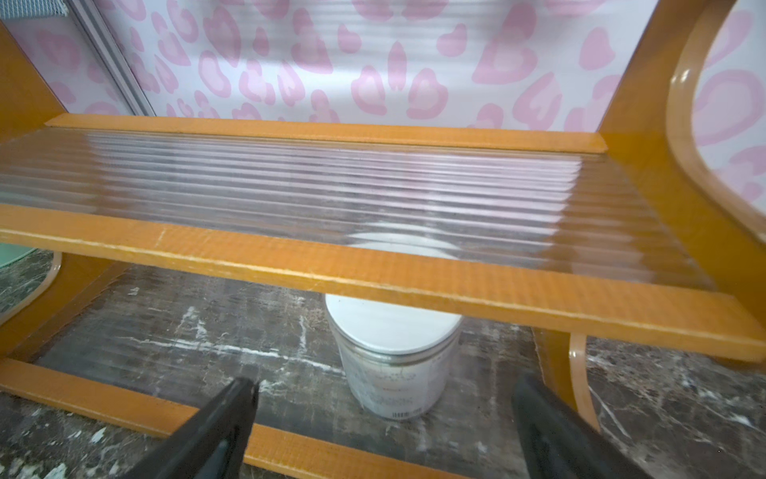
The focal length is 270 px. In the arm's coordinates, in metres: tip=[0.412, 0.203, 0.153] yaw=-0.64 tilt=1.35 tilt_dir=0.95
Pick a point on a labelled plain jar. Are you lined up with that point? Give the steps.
Labelled plain jar: at (397, 343)
Spot straight below the gripper: below the image
Gap right in the image ≈ 0.007 m
Gap up in the image ≈ 0.033 m
Image right, in the arm's axes = (cos(yaw), sin(yaw)) = (cos(-0.64), sin(-0.64)) = (0.802, -0.597)
Image up, in the arm's axes = (-sin(yaw), cos(yaw)) = (0.597, 0.802)
Move = gap right × image right + gap up × image up = 0.007 × (0.802, -0.597) + 0.033 × (0.597, 0.802) = (0.025, 0.022) m
New position = tip + move = (0.412, 0.203) + (0.025, 0.022) = (0.437, 0.225) m
Distance to move = √(0.025² + 0.022²) = 0.033 m
Lined up (within 0.02 m)? 0.033 ≥ 0.02, so no
